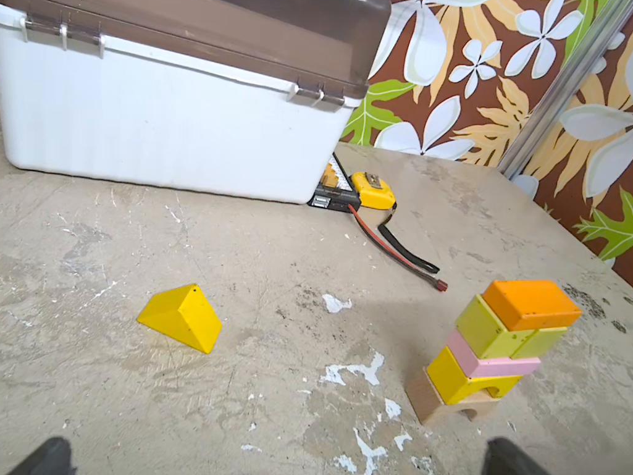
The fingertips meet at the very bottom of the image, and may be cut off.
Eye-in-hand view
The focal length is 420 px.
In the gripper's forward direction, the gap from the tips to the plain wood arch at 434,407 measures 15.4 cm.
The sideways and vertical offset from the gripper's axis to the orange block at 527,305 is 15.9 cm right and 6.9 cm down.
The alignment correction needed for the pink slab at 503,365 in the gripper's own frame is 15.7 cm right and 11.7 cm down.
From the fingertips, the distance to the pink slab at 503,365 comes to 24.7 cm.
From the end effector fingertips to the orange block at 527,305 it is 22.8 cm.
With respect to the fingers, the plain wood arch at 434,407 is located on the right.
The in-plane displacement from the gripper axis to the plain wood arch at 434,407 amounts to 11.8 cm right and 15.8 cm down.
